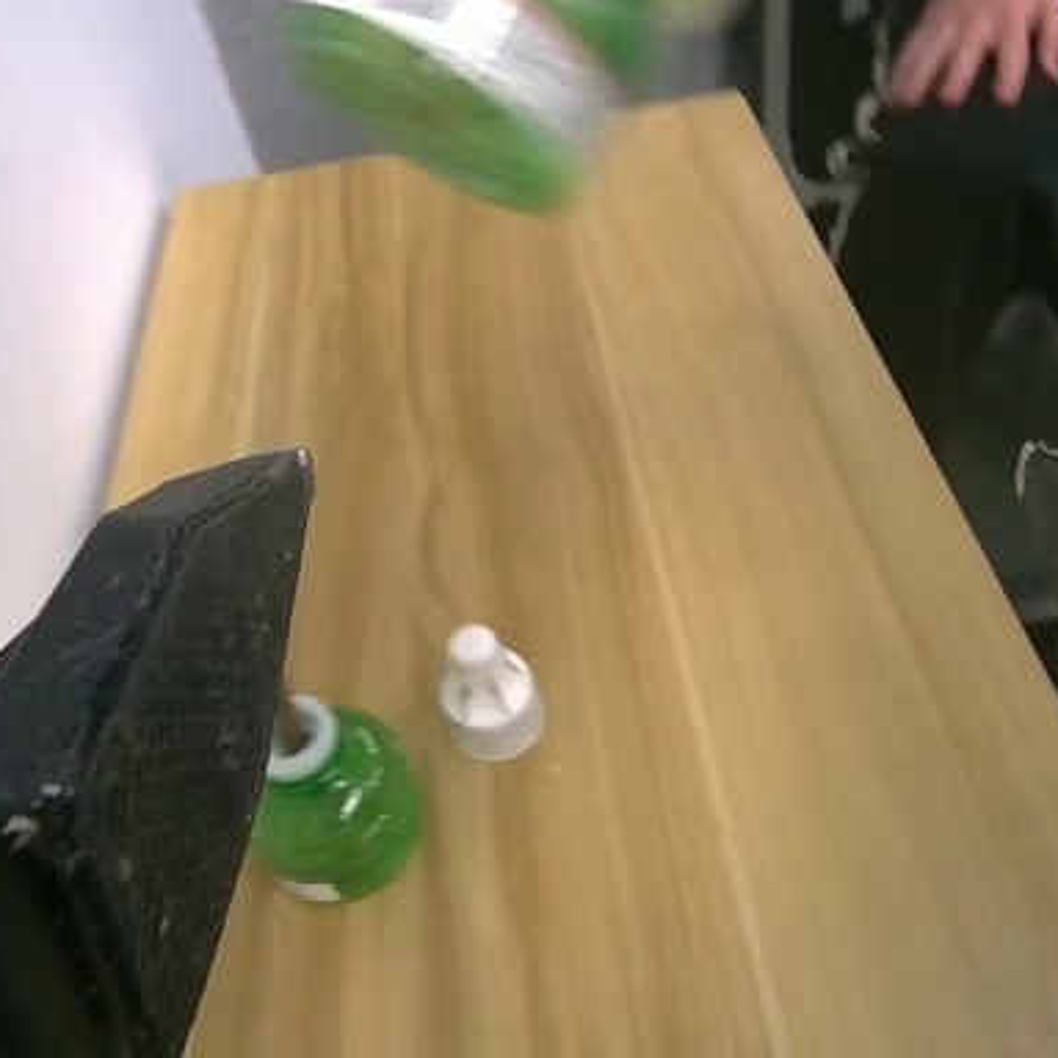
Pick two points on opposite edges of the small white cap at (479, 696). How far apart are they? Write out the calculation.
True span ~ 2.7 cm
Edge pixels: (442, 715), (531, 671)
Span in the image = sqrt((531 - 442)**2 + (715 - 671)**2) = 99 px
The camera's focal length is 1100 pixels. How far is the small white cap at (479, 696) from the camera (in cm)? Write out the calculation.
Distance = focal length * true span / span in the image = 1100 * 2.7 / 99 = 30.0 cm
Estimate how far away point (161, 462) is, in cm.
41.2
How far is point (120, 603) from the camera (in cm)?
7.0
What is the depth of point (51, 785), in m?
0.057
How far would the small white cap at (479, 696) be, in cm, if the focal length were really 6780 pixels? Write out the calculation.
Distance = focal length * true span / span in the image = 6780 * 2.7 / 99 = 184.9 cm
